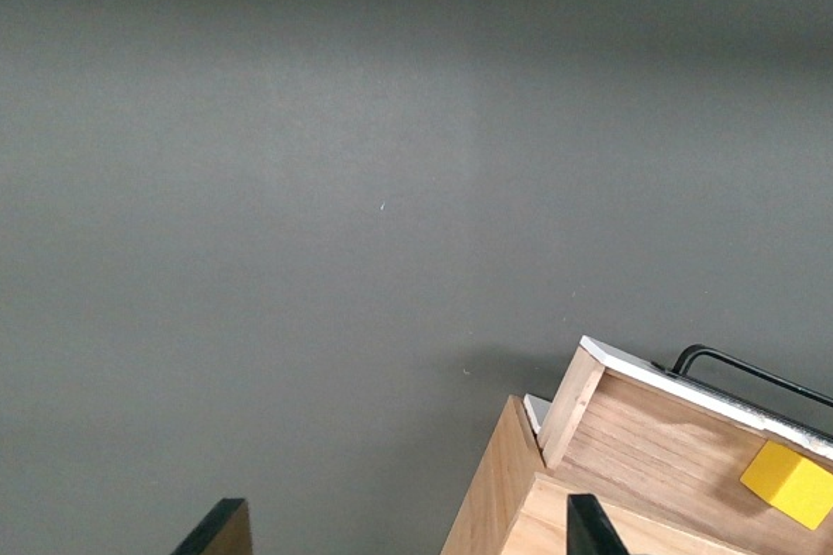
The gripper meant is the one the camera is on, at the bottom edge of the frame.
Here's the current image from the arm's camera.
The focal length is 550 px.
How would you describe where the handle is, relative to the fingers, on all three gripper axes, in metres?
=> 0.225 m right, 0.014 m up and 0.304 m forward
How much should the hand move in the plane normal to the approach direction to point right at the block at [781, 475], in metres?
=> 0.298 m right and 0.092 m down
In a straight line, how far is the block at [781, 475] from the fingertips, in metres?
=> 0.429 m
